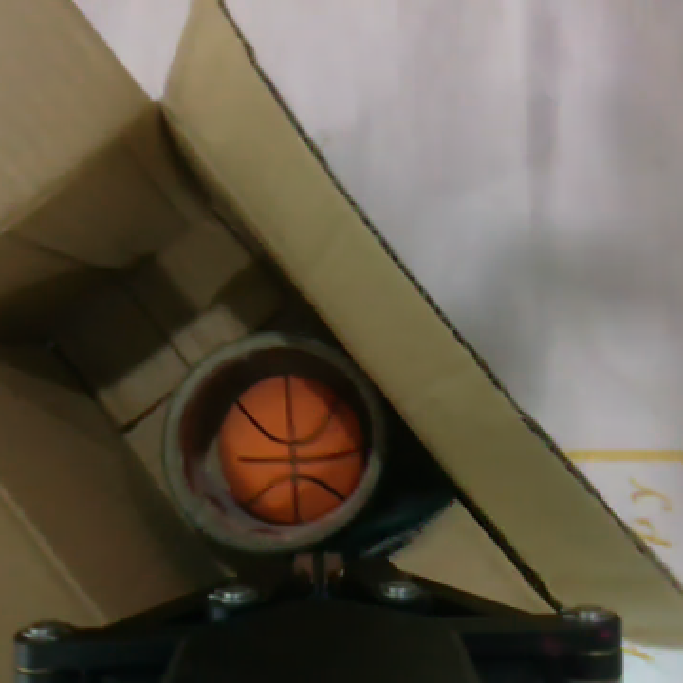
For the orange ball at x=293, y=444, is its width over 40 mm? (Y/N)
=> Y
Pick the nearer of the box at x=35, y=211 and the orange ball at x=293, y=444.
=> the box
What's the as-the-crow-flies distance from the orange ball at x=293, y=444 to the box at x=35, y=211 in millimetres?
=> about 129 mm
